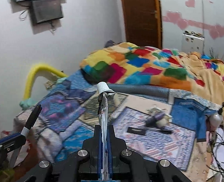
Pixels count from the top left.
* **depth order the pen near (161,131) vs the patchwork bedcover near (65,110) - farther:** the patchwork bedcover
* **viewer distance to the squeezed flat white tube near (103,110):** 122mm
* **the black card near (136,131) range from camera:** 419mm
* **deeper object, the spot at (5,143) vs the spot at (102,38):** the spot at (102,38)
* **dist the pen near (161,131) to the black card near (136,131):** 96mm
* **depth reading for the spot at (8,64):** 817mm
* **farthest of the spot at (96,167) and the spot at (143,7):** the spot at (143,7)
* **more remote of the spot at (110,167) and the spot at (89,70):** the spot at (89,70)
